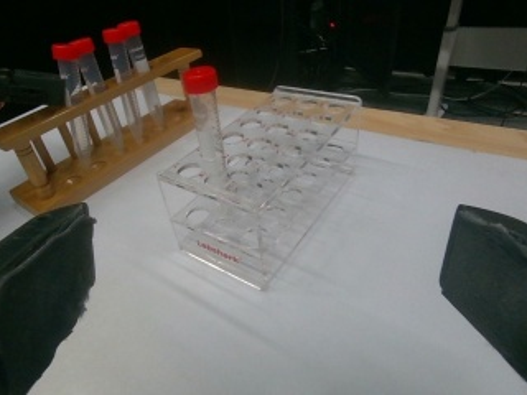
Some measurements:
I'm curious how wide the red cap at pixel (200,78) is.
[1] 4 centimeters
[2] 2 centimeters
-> 2
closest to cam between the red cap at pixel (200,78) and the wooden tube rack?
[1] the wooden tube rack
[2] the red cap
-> 2
